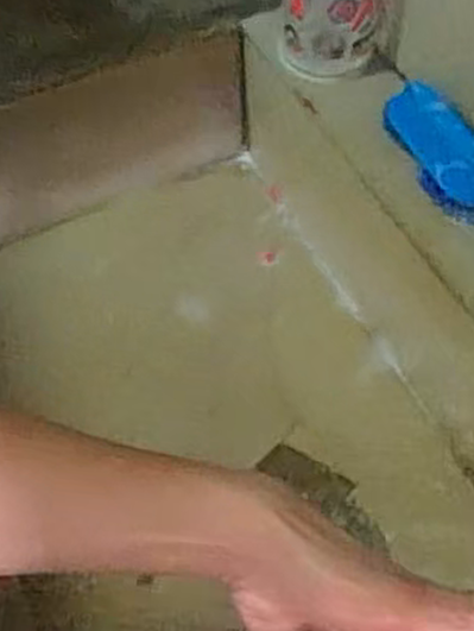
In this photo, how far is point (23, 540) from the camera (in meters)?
0.430

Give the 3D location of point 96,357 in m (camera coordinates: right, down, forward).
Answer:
(-0.135, 0.039, 0.900)

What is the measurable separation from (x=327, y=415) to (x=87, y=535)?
17.84 inches

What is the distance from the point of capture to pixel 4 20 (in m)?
0.844

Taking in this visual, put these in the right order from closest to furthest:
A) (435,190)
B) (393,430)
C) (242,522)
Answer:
(242,522) → (435,190) → (393,430)

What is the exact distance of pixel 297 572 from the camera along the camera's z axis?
0.423 m

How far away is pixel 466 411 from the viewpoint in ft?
2.661

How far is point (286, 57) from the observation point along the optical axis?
79.6 cm

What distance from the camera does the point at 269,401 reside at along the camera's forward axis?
0.881 m

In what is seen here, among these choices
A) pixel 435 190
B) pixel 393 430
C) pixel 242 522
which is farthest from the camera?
pixel 393 430

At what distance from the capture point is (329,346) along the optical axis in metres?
0.873

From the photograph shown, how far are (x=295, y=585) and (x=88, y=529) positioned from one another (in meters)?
0.096

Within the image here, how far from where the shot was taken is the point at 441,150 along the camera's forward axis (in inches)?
28.13

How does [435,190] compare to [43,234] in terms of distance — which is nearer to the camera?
[435,190]

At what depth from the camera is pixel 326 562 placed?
41.9cm

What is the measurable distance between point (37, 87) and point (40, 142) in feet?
0.201

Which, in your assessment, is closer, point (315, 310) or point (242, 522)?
point (242, 522)

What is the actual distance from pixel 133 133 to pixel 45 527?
500 mm

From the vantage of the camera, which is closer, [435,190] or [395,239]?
[435,190]

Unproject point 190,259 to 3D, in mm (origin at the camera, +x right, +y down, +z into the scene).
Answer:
(-46, -55, 909)

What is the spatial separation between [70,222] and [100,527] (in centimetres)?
51.5

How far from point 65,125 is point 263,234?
22.1cm

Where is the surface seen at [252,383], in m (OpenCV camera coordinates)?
(0.015, 0.063, 0.886)
